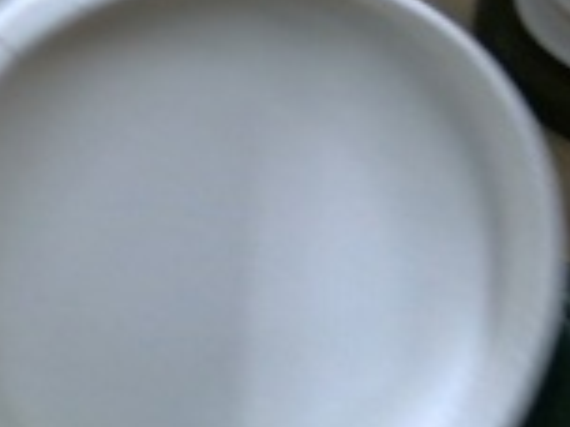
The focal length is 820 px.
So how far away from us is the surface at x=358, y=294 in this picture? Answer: 7.6 centimeters
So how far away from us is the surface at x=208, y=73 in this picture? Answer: 6.8 centimeters
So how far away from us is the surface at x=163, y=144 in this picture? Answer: 6.8 centimeters
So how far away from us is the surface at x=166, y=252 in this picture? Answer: 7.0 centimeters
